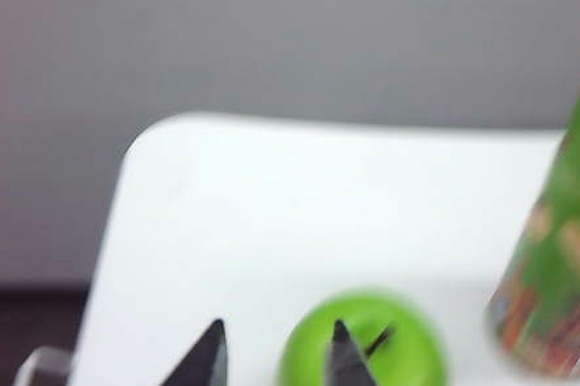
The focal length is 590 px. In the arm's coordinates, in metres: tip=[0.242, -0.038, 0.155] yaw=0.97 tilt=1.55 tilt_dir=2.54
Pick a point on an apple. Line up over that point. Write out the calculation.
Apple: at (397, 370)
Going straight down, the gripper lands: below the image
Error right in the image ≈ 0.044 m
Error up in the image ≈ 0.099 m
Image right, in the arm's axes = (cos(yaw), sin(yaw)) = (cos(0.97), sin(0.97)) = (0.565, 0.825)
Image up, in the arm's axes = (-sin(yaw), cos(yaw)) = (-0.825, 0.565)
Move = error right × image right + error up × image up = 0.044 × (0.565, 0.825) + 0.099 × (-0.825, 0.565) = (-0.057, 0.092) m
Target = tip + move = (0.242, -0.038) + (-0.057, 0.092) = (0.185, 0.054) m
Distance to move = √((-0.057)² + 0.092²) = 0.108 m
Lined up already (within 0.02 m)? 0.108 ≥ 0.02, so no
